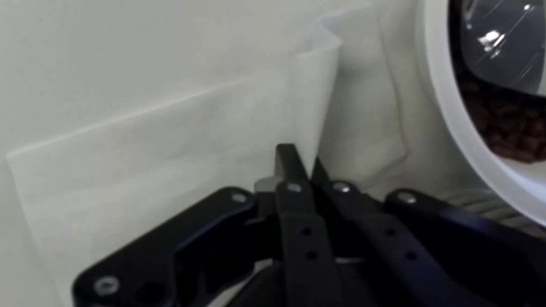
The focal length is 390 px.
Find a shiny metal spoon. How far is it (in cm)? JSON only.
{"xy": [504, 18], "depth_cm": 14.4}
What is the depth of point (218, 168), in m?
0.18
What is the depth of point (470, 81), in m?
0.16
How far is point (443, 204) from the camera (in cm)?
11.8
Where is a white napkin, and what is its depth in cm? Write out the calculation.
Pixel: (107, 178)
Edge pixels: (33, 237), (391, 83)
Size in the image = sqrt((391 - 33)**2 + (237 - 83)**2) = 390 px
Real size ~ 17.3 cm
Depth = focal length * real size / size in the image = 390 * 17.3 / 390 = 17.3 cm
